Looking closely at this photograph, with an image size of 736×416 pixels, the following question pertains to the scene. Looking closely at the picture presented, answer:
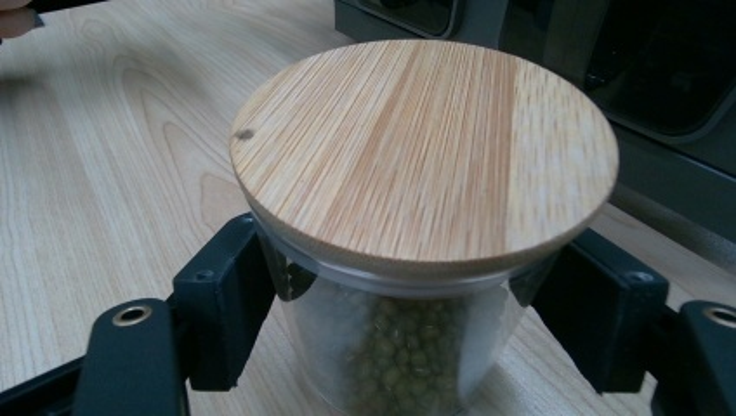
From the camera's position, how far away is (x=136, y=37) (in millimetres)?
346

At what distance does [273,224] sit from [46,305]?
0.162m

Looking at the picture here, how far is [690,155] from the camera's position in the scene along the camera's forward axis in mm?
165

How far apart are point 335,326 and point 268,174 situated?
1.18 inches

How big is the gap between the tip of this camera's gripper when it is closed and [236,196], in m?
0.119

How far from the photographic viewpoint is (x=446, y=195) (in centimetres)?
6.0

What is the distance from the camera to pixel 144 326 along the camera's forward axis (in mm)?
60

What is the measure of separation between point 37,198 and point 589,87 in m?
0.296

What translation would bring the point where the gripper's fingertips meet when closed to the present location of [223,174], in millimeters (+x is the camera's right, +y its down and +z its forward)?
(-90, -26, 100)

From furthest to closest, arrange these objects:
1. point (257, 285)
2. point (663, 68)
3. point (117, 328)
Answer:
point (663, 68)
point (257, 285)
point (117, 328)

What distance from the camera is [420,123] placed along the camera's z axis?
7.2cm

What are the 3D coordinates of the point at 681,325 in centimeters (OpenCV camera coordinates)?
(5.2, 1.9, 6.2)

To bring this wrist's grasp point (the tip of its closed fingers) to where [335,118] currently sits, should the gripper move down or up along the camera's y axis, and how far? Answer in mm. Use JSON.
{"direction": "up", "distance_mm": 24}

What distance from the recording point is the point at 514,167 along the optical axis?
0.210ft

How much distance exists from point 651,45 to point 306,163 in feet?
0.570

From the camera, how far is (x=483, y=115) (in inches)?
2.92

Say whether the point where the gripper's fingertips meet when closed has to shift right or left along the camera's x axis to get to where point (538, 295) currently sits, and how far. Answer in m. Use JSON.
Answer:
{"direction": "right", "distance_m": 0.032}

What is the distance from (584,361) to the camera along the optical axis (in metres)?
0.076

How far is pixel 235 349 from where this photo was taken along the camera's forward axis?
7.4cm

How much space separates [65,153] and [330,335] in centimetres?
24.6

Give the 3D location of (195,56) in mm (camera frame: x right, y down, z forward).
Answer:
(-144, -127, 314)

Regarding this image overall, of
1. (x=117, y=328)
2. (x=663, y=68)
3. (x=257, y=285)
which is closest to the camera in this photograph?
(x=117, y=328)

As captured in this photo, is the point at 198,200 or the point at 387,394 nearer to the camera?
the point at 387,394

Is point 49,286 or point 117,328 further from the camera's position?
point 49,286

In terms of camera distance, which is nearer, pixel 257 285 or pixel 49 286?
pixel 257 285

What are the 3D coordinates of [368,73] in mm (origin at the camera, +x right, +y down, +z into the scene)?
(0, -30, 85)
